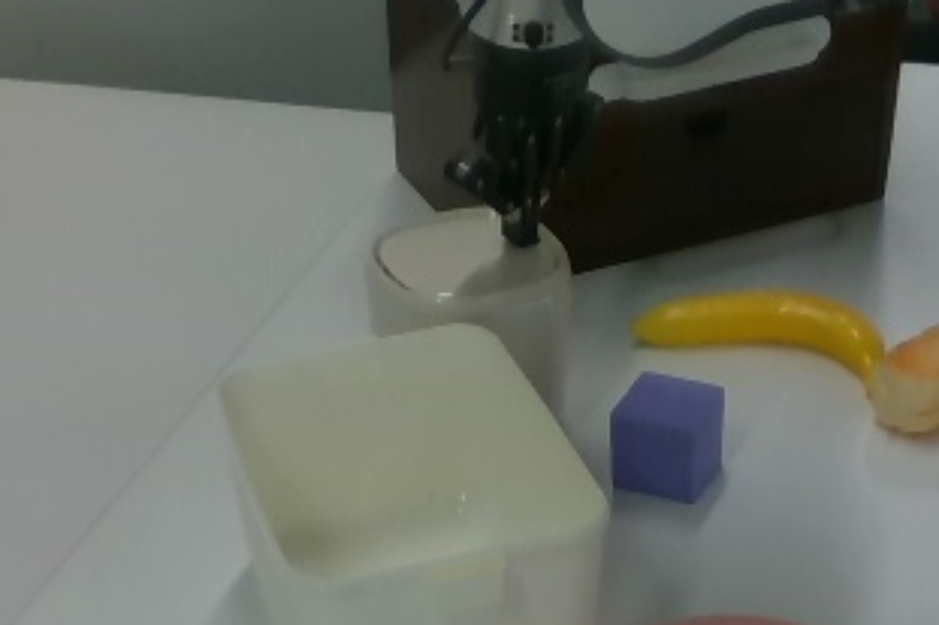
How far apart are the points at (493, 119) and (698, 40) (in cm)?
21.3
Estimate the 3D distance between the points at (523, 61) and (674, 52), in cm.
16.0
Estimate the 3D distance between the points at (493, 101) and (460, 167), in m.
0.050
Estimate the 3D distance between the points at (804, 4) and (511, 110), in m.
0.244
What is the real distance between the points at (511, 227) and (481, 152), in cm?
8.7
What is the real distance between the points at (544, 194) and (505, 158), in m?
0.062
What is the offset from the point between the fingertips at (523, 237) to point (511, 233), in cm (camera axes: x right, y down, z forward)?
-0.9, 0.0, -1.4
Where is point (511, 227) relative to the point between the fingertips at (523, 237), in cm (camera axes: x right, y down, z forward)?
-1.0, -0.3, -2.2
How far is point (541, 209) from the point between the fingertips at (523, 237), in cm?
3.1
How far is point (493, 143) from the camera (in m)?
1.165
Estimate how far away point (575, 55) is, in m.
1.121
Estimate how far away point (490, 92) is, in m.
1.143
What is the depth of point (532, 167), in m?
1.196
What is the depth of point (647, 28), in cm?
95.9
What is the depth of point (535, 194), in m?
1.237
